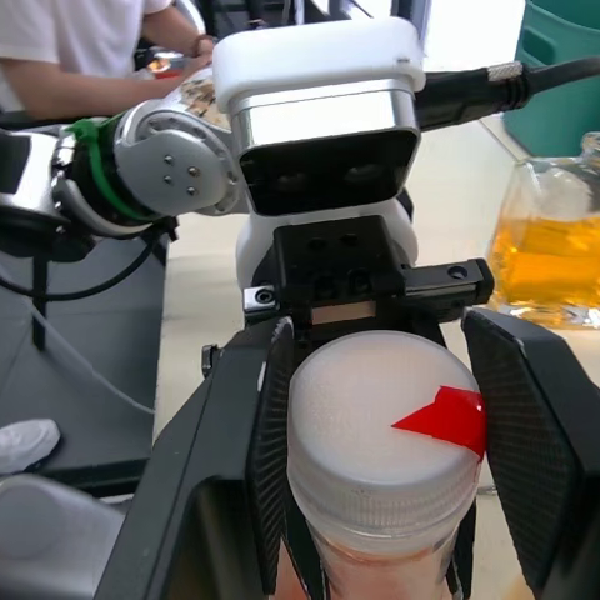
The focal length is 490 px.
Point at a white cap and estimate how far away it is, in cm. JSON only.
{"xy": [384, 490], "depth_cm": 8.0}
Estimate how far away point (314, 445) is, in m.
0.08
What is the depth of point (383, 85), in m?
0.10
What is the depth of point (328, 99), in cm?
10.0
